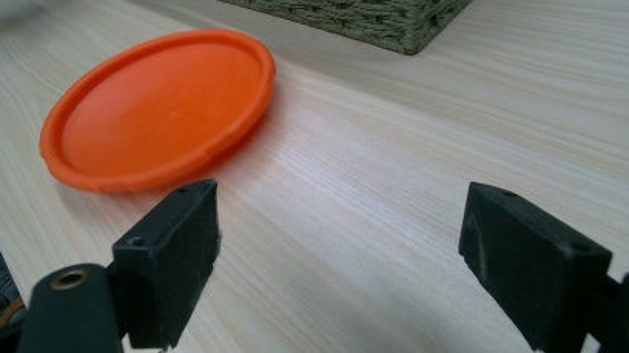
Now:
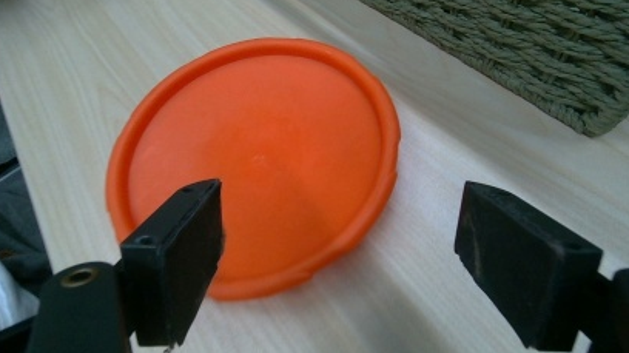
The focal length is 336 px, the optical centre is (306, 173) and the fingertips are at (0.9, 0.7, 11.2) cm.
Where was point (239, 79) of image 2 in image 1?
[155, 65]
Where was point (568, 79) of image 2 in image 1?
[381, 15]
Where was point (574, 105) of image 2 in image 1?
[393, 34]
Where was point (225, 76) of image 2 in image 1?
[143, 65]
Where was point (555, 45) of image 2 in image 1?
out of view
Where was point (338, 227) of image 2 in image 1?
[230, 121]
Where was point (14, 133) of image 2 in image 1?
out of view
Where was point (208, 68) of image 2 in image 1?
[128, 61]
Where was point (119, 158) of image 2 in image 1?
[50, 128]
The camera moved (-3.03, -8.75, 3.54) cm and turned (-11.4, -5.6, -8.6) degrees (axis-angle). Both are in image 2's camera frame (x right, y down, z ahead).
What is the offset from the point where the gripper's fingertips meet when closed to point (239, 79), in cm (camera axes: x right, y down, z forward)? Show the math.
Same point in image 1: (155, 65)
Lens distortion: small
Without the rotation = (155, 65) rotated by (11.4, 5.6, 8.6) degrees = (204, -30)
Disparity in y = -30 - 79 = -109 px
Pixels from centre = -30 - 173 = -203 px
Depth = (focal length · move down - pixels from centre · move ahead) / disparity = (336 · (-8.75) - (-203) · 3.54) / (-109) = (-2940 - (-718.62)) / (-109) = -2221.38 / (-109) = 20.4 cm
Right of the camera = (x - centre x) · depth / focal length = (239 - 306) · 20.4 / 336 = -4.1 cm
Down from the camera = (y - centre y) · depth / focal length = (79 - 173) · 20.4 / 336 = -5.7 cm
From the fingertips = (right, down, depth) - fingertips = (-4.1, -5.7, 20.4) - (0.9, 0.7, 11.2) = (-5.0, -6.4, 9.2) cm
Would closing now pinch that exact spot? no
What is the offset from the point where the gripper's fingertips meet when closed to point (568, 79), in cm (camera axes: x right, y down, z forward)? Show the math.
Same point in image 1: (381, 15)
Lens distortion: small
Without the rotation = (381, 15) rotated by (11.4, 5.6, 8.6) degrees = (461, -65)
Disparity in y = -65 - 79 = -144 px
Pixels from centre = -65 - 173 = -238 px
Depth = (focal length · move down - pixels from centre · move ahead) / disparity = (336 · (-8.75) - (-238) · 3.54) / (-144) = (-2940 - (-842.52)) / (-144) = -2097.48 / (-144) = 14.6 cm
Right of the camera ≈ 11.5 cm
Down from the camera ≈ -4.2 cm
From the fingertips = (right, down, depth) - fingertips = (11.5, -4.2, 14.6) - (0.9, 0.7, 11.2) = (10.6, -4.9, 3.4) cm
Would closing now pinch that exact spot? no
